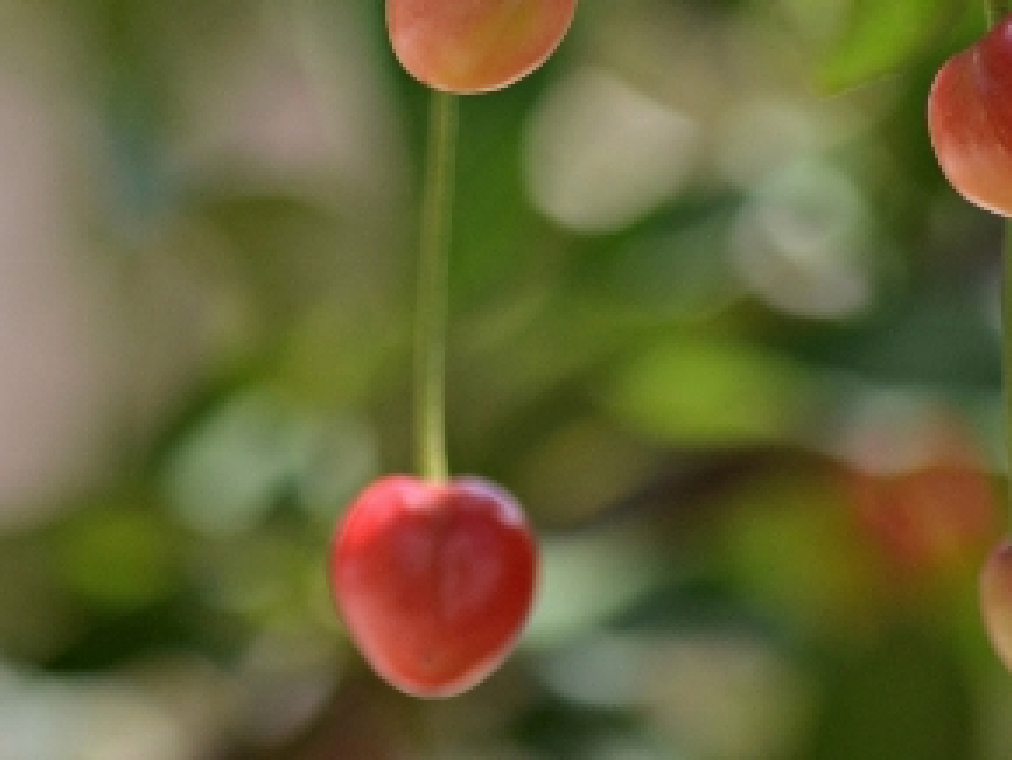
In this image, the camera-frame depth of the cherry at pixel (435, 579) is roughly 291 millimetres.
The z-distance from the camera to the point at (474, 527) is 293 millimetres.
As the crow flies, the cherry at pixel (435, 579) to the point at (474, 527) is 5 millimetres.
